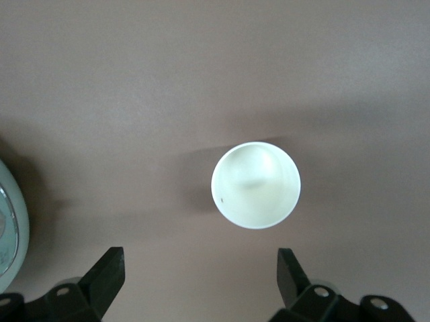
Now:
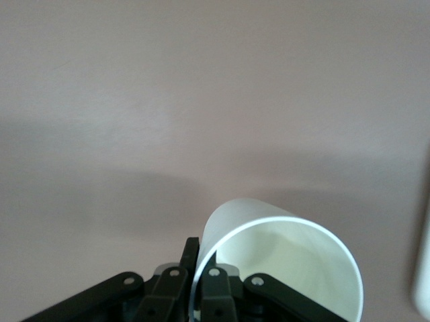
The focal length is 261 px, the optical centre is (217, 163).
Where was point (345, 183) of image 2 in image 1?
out of view
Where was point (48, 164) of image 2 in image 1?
[140, 82]
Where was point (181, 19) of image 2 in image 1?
out of view
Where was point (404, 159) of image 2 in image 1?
out of view
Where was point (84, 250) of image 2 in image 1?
[198, 158]
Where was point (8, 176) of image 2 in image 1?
[107, 105]
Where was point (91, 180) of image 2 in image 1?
[186, 85]
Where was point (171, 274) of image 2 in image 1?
on the gripper
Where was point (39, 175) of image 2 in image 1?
[136, 96]
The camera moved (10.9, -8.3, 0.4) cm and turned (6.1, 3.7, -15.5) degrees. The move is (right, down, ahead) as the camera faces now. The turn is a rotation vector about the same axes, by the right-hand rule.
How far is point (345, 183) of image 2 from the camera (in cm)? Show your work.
In image 1: out of view, so can't triangulate
Estimated depth ≈ 29.1 cm
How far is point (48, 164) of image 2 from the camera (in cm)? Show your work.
In image 1: (140, 82)
Lens distortion: small
Corrected for the turn = (140, 82) rotated by (-6.1, -3.7, 15.5) degrees = (145, 91)
Disparity in x = 145 - 48 = 97 px
Pixels from centre = 145 - 217 = -72 px
Depth = (focal length × move right - pixels from centre × move ahead) / disparity = (261 × 10.9 - (-72) × 0.4) / 97 = (2844.9 - (-28.8)) / 97 = 2873.7 / 97 = 29.6 cm
